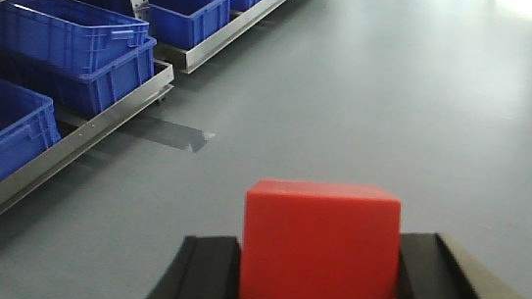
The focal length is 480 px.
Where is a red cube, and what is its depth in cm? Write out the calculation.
Pixel: (320, 250)
Opposite edges: (242, 263), (395, 271)
Size in the image = sqrt((395 - 242)^2 + (271 - 263)^2) = 153 px
Real size ≈ 3.3 cm
Distance = focal length * real size / size in the image = 480 * 3.3 / 153 = 10.4 cm
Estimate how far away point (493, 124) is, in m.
1.899
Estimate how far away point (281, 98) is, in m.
2.127
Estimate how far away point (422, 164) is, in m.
1.707
